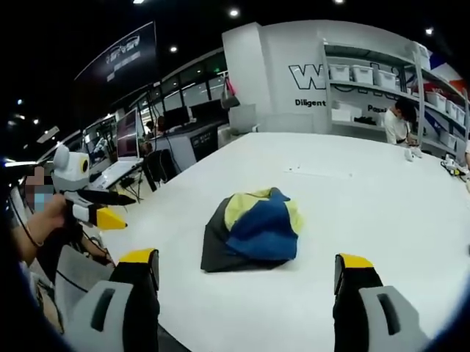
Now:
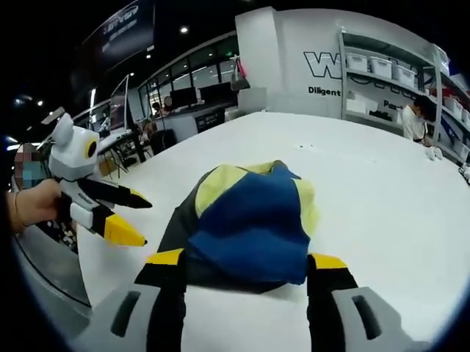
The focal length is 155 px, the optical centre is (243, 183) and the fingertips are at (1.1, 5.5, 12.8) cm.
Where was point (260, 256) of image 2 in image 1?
[271, 246]
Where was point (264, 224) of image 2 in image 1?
[271, 229]
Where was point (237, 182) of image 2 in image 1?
[253, 207]
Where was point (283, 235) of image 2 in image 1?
[282, 234]
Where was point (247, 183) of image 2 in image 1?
[259, 207]
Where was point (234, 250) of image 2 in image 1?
[256, 245]
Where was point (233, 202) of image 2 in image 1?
[251, 218]
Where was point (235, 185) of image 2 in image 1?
[252, 209]
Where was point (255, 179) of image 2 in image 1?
[263, 204]
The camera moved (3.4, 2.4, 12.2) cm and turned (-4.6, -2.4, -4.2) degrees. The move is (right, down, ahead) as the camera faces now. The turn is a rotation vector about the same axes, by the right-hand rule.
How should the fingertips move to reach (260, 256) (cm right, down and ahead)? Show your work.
Match in image 1: (271, 246)
Lens distortion: too large to triangulate
Depth by eye ≈ 13.2 cm
Right of the camera ≈ 1.5 cm
Down from the camera ≈ 6.8 cm
From the fingertips = (right, down, depth) - fingertips = (1.5, 6.8, 13.2) - (1.1, 5.5, 12.8) = (0.4, 1.3, 0.4) cm
Between the fingers? maybe
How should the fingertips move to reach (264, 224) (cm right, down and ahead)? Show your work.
Match in image 1: (271, 229)
Lens distortion: small
With the camera's turn undone = (271, 229) rotated by (4.6, 2.4, 4.2) degrees = (274, 218)
Shift in x = 274 - 264 = 10 px
Pixels from centre = 274 - 243 = 31 px
Depth = (focal length × move right - pixels from centre × move ahead) / shift = (155 × 3.4 - 31 × 12.2) / 10 = (527 - 378.2) / 10 = 148.8 / 10 = 14.9 cm
Right of the camera ≈ 2.1 cm
Down from the camera ≈ 4.1 cm
From the fingertips = (right, down, depth) - fingertips = (2.1, 4.1, 14.9) - (1.1, 5.5, 12.8) = (1.0, -1.4, 2.1) cm
Between the fingers? no
